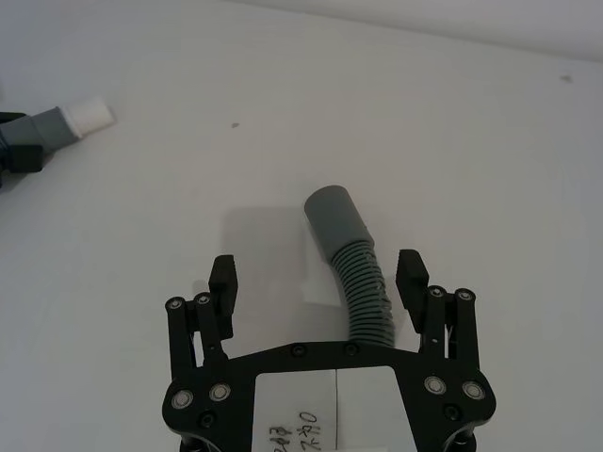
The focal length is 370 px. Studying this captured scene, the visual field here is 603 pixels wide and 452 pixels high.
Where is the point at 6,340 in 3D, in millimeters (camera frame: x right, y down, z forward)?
(-150, 58, 185)

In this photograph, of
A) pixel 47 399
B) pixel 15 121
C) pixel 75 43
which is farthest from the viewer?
pixel 75 43

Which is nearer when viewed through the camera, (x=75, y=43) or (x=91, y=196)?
(x=91, y=196)

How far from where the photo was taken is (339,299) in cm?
20.1

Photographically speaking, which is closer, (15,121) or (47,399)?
(47,399)

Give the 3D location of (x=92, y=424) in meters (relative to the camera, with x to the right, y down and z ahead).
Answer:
(-0.097, 0.091, 0.168)

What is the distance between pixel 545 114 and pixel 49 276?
0.349 m

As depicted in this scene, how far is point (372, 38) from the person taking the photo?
313 mm

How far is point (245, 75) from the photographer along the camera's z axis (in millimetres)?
283

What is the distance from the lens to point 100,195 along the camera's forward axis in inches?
8.92

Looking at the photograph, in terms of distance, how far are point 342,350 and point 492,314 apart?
0.406 ft

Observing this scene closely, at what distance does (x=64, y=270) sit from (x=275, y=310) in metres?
0.119

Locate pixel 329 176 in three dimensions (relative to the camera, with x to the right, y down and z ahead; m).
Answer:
(0.017, -0.032, 0.240)

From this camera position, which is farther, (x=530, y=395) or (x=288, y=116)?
(x=288, y=116)

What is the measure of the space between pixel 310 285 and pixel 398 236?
6.1cm

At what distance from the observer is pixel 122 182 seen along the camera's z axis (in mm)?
232

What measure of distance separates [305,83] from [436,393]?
23.9 centimetres

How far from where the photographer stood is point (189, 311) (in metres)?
0.148

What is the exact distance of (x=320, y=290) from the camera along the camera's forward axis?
0.203 meters

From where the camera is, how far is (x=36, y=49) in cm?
28.9

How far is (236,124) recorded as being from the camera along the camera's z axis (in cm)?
25.8

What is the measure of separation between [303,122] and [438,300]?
162mm

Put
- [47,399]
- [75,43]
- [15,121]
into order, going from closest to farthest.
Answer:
[47,399] → [15,121] → [75,43]
